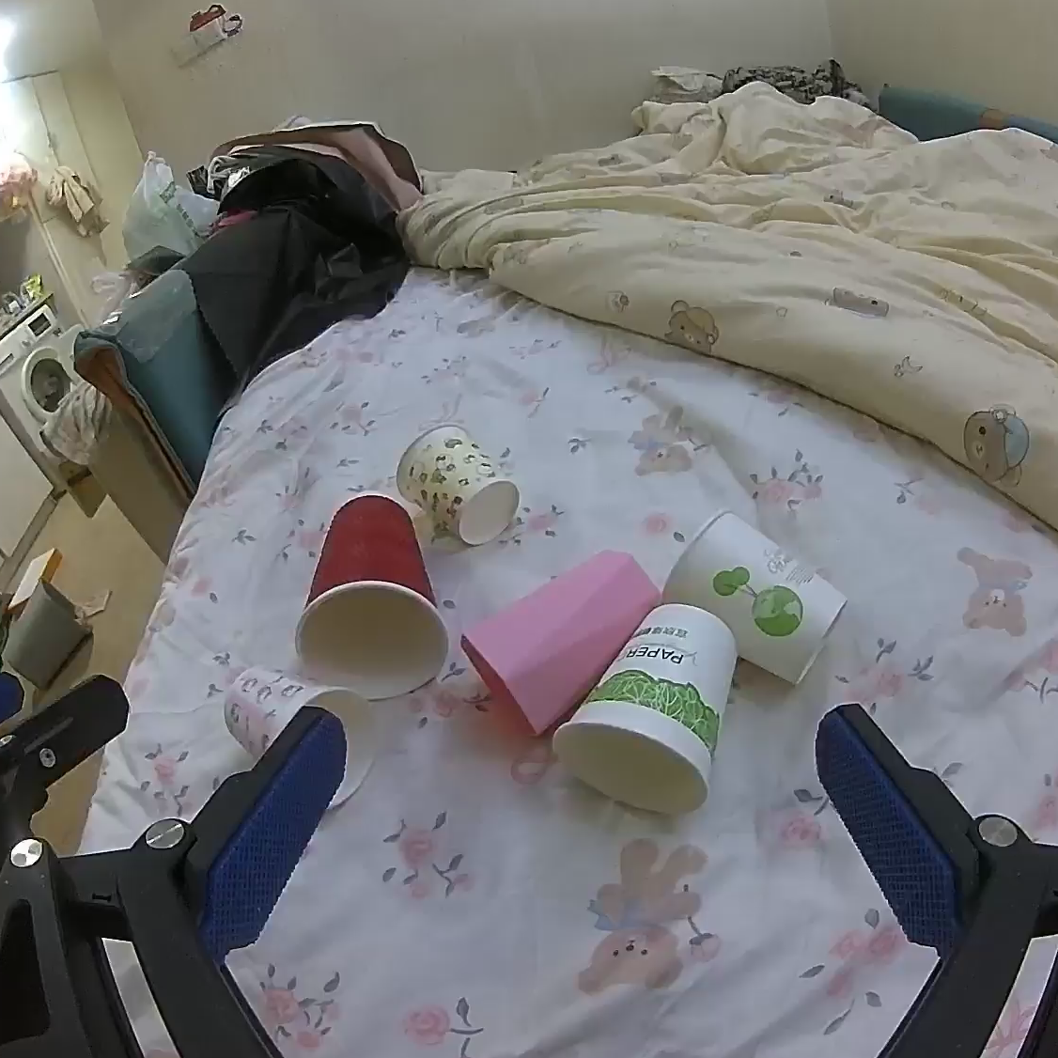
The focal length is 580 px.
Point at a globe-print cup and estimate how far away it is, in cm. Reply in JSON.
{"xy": [759, 595], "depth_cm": 26.9}
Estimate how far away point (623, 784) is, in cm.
25.1
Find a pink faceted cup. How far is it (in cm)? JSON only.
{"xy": [557, 637], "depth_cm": 27.5}
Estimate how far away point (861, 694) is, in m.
0.268
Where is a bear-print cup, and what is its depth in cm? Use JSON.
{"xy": [454, 482], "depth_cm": 38.3}
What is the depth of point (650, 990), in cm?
18.7
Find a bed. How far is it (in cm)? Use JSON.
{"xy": [772, 925], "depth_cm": 20.1}
